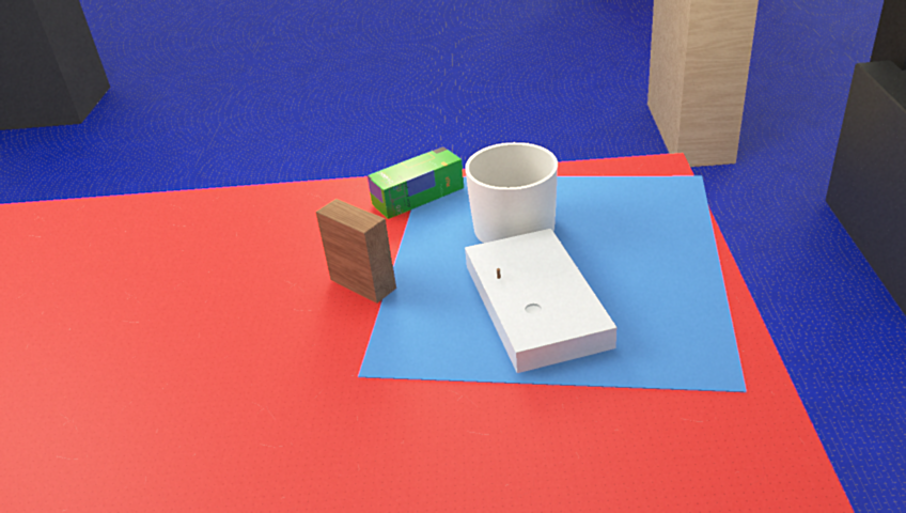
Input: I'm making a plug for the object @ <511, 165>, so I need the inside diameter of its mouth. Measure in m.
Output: roughly 0.115 m
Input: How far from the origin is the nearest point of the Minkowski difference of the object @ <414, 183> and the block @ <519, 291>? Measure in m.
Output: roughly 0.168 m
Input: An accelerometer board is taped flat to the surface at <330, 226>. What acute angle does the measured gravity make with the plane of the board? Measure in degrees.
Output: roughly 0°
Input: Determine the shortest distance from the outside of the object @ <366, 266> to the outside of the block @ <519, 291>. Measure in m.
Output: roughly 0.098 m
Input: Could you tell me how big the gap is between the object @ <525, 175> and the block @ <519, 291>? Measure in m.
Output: roughly 0.008 m
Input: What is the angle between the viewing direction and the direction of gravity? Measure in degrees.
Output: roughly 54°
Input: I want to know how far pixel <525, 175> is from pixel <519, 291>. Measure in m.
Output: roughly 0.238 m
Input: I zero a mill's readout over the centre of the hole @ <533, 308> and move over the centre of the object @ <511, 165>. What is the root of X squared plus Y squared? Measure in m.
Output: roughly 0.219 m
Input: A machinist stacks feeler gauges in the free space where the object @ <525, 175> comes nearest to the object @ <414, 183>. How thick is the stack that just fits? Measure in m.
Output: roughly 0.072 m
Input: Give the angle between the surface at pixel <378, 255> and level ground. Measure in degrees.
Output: roughly 90°
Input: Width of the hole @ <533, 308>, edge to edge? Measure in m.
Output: roughly 0.020 m
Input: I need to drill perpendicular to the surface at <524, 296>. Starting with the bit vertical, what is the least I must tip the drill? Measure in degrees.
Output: roughly 0°
